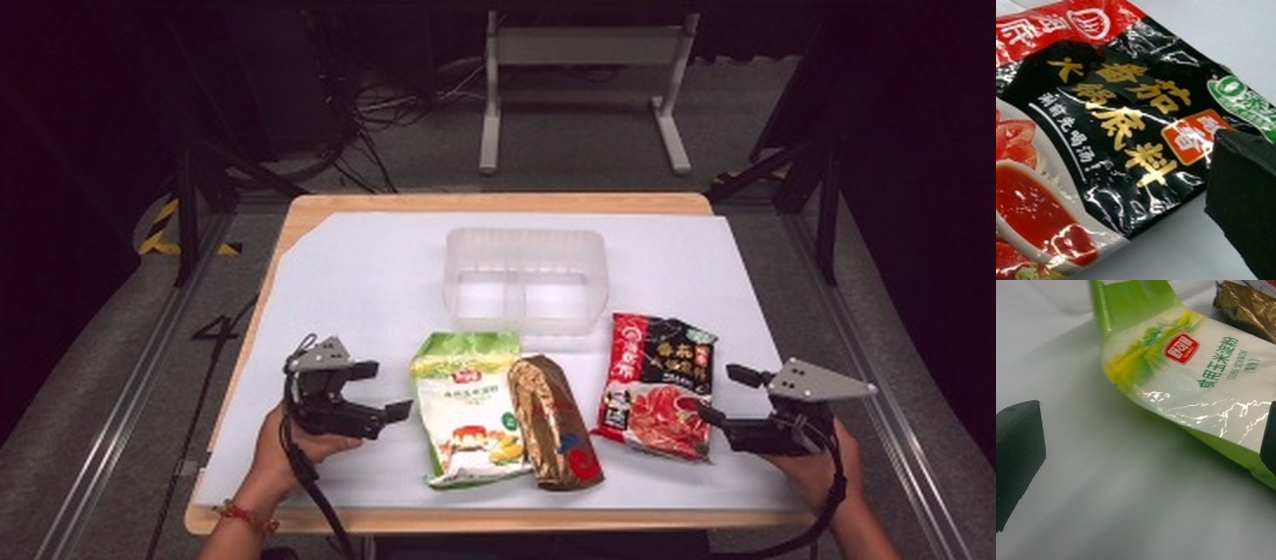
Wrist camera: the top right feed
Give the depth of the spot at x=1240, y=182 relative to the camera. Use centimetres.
8.8

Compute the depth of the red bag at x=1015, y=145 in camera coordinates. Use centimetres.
14.0

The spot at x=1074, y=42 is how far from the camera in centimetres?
18.6

